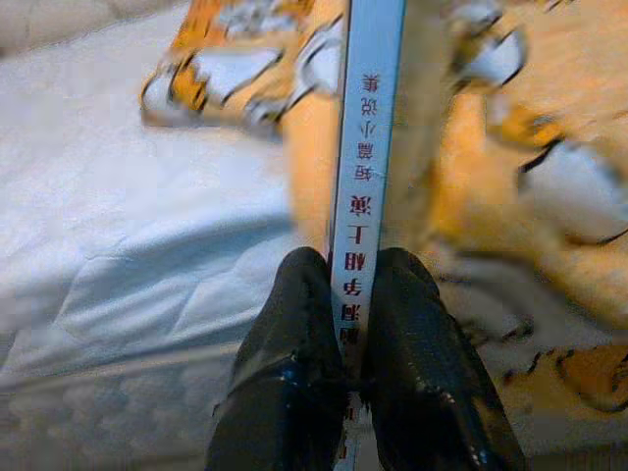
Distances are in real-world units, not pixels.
spatial distance the spot at [374, 33] to the spot at [233, 389] = 61 mm
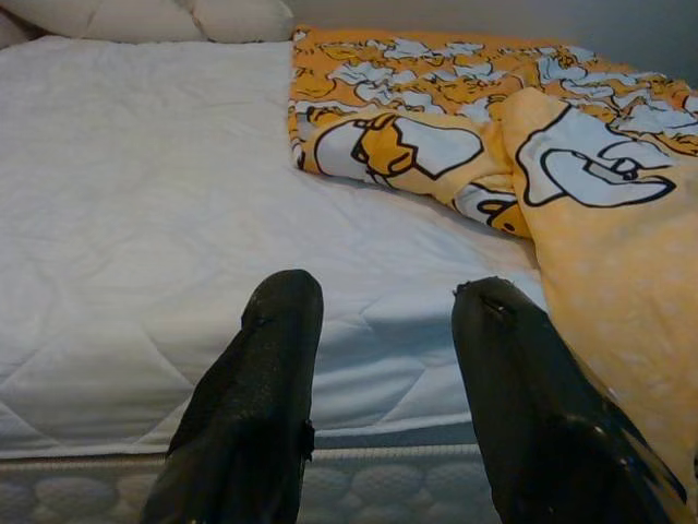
spatial distance the spot at [572, 60] to the spot at [580, 266] = 977 mm
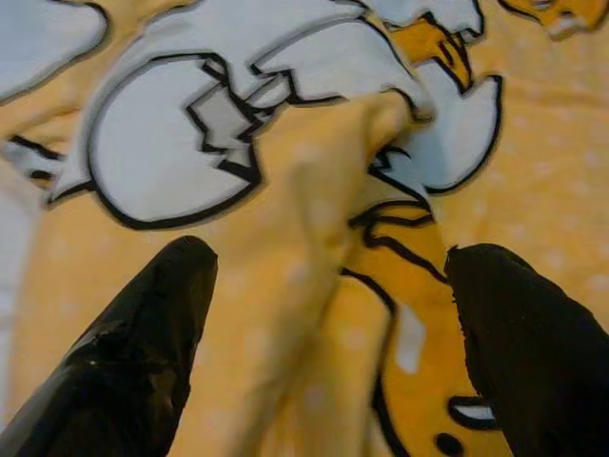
spatial distance the spot at [73, 240] to the spot at [332, 43] = 172 mm
